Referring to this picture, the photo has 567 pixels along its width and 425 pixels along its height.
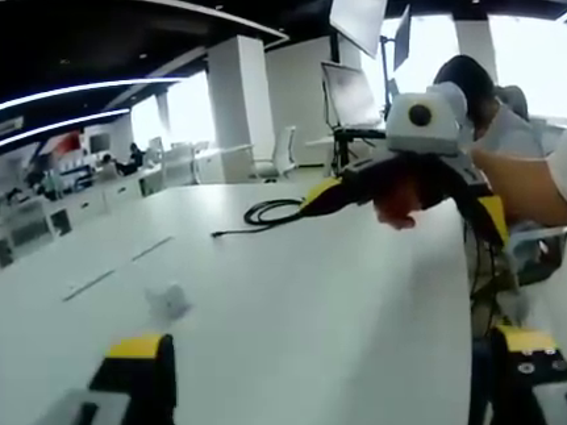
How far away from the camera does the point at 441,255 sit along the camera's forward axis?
332 mm

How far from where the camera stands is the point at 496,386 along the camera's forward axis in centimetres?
5.4

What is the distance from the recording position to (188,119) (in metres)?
5.570

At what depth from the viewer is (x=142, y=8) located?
2375 mm

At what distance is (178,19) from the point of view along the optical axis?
9.796 feet

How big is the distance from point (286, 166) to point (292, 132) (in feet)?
1.398

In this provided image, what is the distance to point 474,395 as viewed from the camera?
0.142 metres

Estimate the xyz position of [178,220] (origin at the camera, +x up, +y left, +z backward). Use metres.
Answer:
(-0.022, 0.293, -0.727)

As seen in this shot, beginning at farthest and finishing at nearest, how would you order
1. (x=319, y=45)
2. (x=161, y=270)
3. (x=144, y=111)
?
(x=144, y=111)
(x=319, y=45)
(x=161, y=270)

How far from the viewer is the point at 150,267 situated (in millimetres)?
461

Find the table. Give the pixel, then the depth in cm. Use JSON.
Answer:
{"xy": [295, 313], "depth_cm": 28.9}

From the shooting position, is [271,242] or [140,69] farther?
[140,69]

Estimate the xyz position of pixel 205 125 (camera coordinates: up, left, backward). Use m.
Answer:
(1.755, 1.642, -5.361)

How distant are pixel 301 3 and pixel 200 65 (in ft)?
8.445

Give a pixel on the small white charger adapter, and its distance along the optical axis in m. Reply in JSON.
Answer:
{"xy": [167, 303], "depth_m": 0.311}

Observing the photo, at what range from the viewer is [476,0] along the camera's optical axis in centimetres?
243.1

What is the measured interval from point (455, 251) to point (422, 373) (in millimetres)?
220

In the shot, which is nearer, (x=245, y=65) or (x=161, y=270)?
(x=161, y=270)

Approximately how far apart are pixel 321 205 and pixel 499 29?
502.3 centimetres

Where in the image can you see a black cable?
(266, 216)
